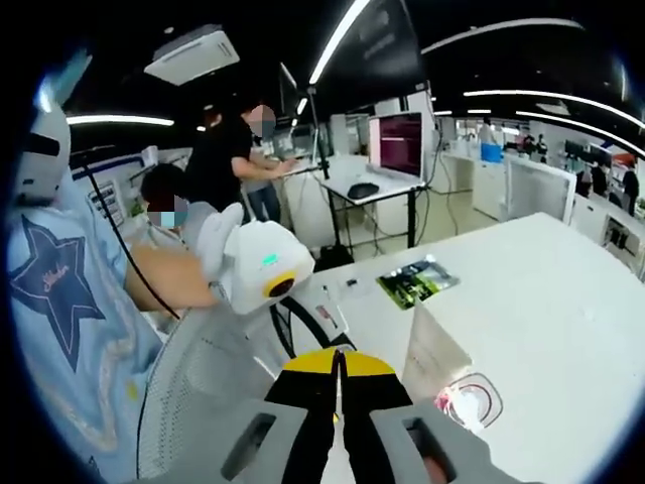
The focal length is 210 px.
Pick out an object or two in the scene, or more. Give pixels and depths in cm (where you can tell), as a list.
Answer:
- white tube (435,348): 12.1 cm
- clear cap (470,400)
- desk (345,175)

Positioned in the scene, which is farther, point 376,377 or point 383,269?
point 383,269

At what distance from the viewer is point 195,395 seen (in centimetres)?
16.1

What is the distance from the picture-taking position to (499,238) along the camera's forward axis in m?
0.531

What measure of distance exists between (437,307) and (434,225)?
2251 mm

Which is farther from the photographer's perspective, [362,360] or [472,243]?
[472,243]

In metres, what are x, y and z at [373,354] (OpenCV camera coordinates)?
(0.059, 0.158, 0.300)

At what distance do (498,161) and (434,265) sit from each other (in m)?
2.731

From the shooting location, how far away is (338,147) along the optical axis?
4.026m

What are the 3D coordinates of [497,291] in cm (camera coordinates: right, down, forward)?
(34.3, 8.4, 35.2)

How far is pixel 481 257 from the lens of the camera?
46.5cm

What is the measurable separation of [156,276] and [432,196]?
374.1cm

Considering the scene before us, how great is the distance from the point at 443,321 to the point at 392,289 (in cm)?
12.9

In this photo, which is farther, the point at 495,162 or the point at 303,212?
the point at 495,162

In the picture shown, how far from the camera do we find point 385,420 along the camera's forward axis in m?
0.051

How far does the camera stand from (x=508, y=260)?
1.411ft

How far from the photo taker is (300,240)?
6.294ft

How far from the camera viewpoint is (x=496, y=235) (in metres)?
0.550
